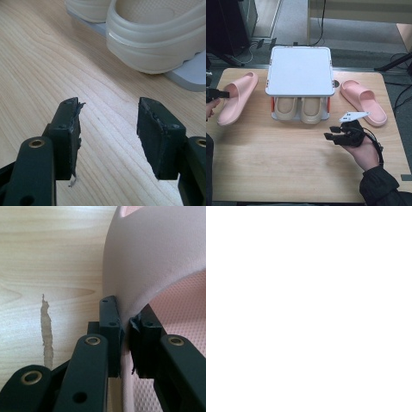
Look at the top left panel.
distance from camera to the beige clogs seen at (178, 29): 152 mm
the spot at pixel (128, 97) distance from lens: 196 mm
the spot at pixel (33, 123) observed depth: 196 mm
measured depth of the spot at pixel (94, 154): 172 mm
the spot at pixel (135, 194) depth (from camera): 151 mm
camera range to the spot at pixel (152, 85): 199 mm
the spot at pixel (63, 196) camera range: 157 mm
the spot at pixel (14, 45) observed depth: 263 mm
